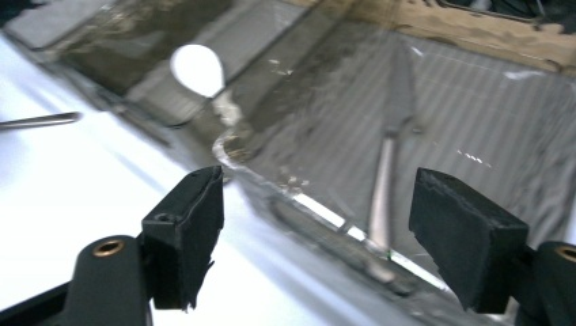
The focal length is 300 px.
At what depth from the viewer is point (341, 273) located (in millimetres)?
184

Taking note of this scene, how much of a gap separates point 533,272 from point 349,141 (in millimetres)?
187

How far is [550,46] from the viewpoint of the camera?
0.250 m

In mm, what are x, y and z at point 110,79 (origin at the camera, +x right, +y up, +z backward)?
(-199, 94, -329)

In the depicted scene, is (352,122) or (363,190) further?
(352,122)

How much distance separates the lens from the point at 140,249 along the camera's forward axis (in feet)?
0.213

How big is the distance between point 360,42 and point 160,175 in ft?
0.711

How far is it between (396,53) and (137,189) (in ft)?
0.889

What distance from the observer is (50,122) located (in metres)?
0.305

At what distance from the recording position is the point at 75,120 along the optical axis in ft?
0.998

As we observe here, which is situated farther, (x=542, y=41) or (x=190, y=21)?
(x=190, y=21)

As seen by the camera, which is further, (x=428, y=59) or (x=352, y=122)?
(x=428, y=59)

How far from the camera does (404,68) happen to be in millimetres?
280

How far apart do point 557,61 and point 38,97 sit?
524 millimetres

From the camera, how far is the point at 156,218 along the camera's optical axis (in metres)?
0.066

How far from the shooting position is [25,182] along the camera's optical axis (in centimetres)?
27.1

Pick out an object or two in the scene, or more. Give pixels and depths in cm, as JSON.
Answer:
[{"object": "metal knife", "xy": [387, 177], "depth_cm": 22.2}, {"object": "white spoon", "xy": [197, 67], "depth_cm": 29.9}]

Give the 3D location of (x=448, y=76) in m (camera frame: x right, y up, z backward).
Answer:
(0.148, 0.079, -0.269)
